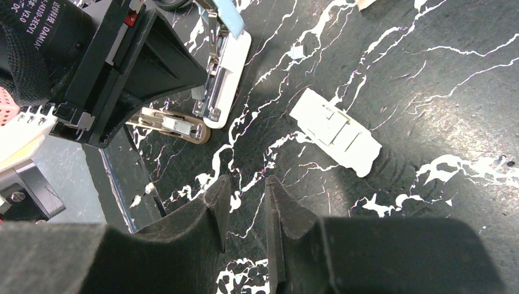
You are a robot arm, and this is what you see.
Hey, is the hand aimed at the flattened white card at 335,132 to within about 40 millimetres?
Nope
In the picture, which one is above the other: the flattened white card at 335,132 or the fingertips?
The flattened white card at 335,132
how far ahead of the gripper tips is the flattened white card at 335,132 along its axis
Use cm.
6.4 centimetres
